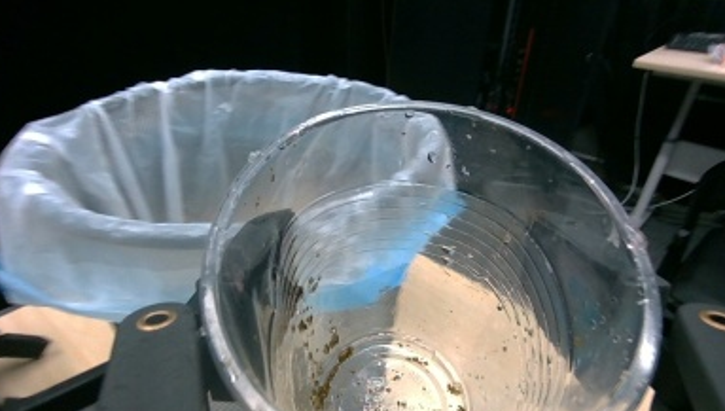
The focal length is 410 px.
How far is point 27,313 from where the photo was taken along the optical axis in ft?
1.59

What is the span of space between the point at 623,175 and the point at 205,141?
2040 mm

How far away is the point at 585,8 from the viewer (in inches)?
58.03

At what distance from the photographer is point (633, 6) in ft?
4.88

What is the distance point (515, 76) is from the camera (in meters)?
2.00

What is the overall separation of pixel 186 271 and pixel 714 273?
1073 millimetres

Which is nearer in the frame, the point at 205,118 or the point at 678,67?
the point at 205,118

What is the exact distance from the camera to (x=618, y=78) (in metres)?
1.77

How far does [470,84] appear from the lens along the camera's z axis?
5.370 feet

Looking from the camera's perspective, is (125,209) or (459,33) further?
(459,33)

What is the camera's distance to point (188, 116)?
1.105ft

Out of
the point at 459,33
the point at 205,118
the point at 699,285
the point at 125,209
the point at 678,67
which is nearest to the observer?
the point at 125,209

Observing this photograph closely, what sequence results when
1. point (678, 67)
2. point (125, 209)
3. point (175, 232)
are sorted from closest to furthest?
1. point (175, 232)
2. point (125, 209)
3. point (678, 67)

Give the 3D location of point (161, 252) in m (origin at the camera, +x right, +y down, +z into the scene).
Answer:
(-0.080, 0.019, 0.165)

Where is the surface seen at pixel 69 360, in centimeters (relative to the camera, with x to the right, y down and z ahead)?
(-30.4, 16.1, 42.9)

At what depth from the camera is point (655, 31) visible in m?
1.47

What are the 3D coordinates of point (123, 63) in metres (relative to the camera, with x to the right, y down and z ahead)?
(-0.684, -0.408, 1.195)

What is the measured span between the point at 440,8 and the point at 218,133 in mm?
1353

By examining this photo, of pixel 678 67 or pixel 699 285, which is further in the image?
pixel 678 67

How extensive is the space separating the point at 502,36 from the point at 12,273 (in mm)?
2061

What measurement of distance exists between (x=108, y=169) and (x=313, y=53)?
1.50m

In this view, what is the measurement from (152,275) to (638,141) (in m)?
2.06

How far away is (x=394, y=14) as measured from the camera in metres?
1.49
